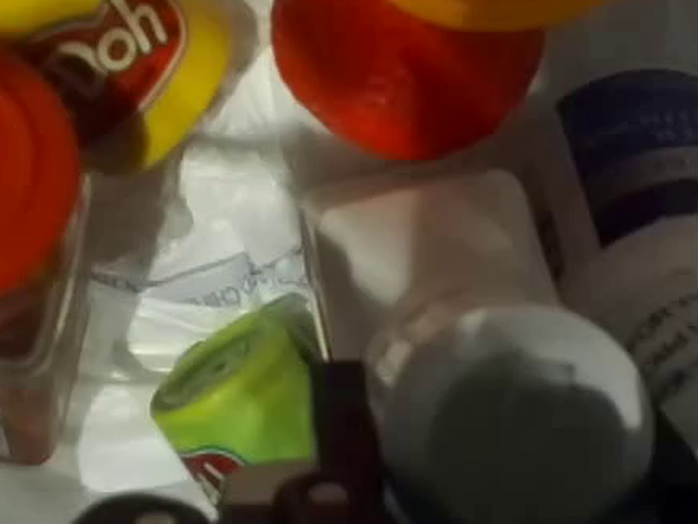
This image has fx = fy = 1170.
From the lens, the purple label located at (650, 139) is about 19.6 cm away.
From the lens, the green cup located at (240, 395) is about 22.8 cm away.
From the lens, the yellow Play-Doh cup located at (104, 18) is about 18.1 cm away.
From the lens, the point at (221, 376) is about 23.3 cm away.
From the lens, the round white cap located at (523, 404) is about 13.8 cm away.
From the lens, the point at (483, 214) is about 18.0 cm away.
